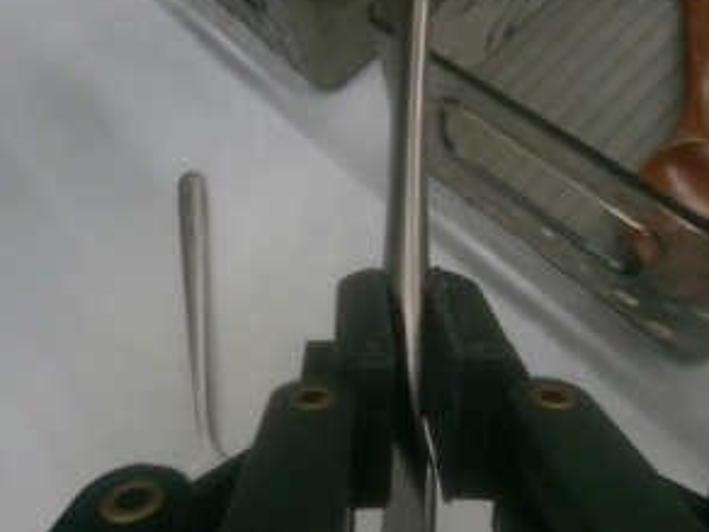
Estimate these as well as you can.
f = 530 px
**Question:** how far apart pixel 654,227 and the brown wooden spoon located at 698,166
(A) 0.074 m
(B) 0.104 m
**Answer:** A

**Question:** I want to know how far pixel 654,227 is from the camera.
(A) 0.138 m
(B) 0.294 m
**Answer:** A

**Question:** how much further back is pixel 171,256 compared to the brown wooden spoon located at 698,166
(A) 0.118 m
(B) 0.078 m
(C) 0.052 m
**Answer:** C

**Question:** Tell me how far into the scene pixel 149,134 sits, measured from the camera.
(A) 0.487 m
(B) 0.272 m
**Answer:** B

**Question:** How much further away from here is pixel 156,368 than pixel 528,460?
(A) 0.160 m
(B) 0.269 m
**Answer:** A

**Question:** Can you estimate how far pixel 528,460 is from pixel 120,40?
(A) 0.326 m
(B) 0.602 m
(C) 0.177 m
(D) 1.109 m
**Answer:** A

